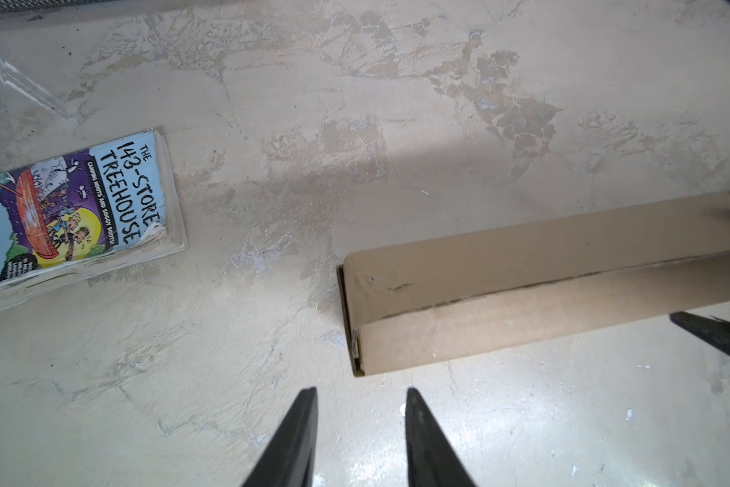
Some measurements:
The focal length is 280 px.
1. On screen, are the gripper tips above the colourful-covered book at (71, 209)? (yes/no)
no
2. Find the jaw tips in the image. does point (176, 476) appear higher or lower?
lower
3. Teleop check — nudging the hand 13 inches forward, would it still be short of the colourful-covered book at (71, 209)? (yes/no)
no
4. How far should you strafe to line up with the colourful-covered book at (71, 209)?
left by 280 millimeters
